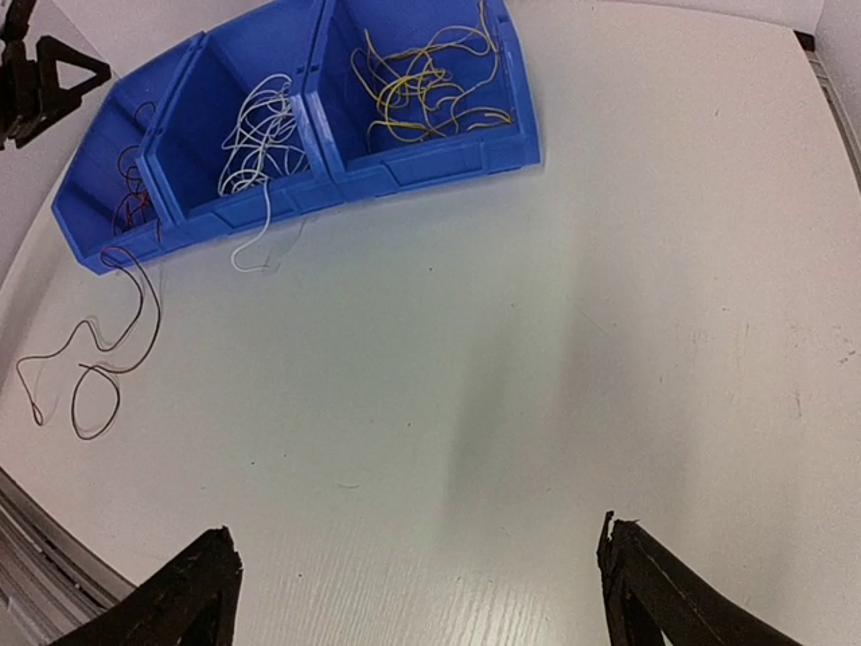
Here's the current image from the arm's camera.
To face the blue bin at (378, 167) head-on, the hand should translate 2.7 cm left and 4.7 cm up.
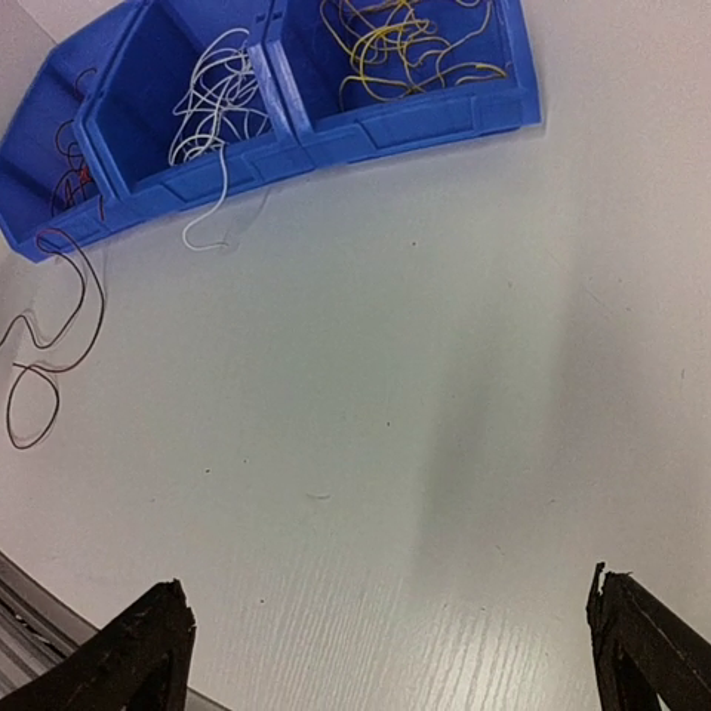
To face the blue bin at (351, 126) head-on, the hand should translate 2.2 cm left and 8.5 cm up.
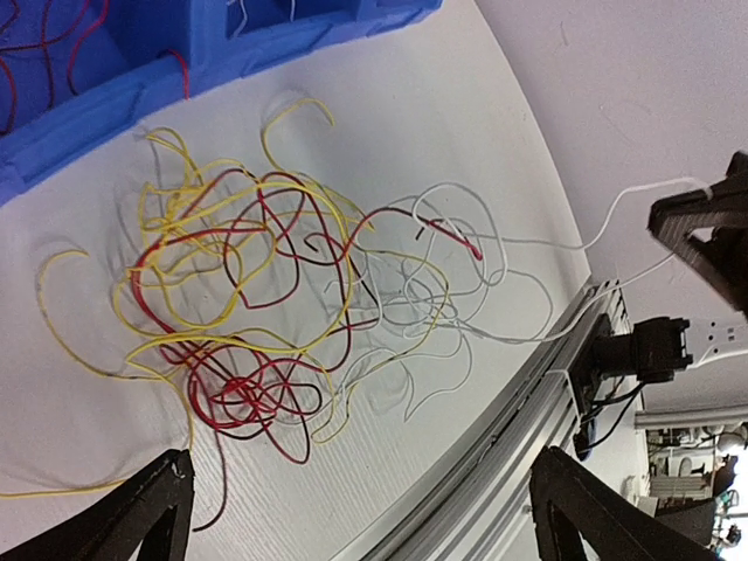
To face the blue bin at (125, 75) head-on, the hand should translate 11.3 cm left and 10.9 cm up.
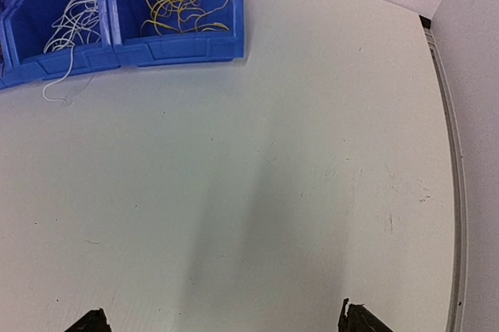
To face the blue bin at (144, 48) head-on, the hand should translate 9.2 cm left and 8.9 cm up.
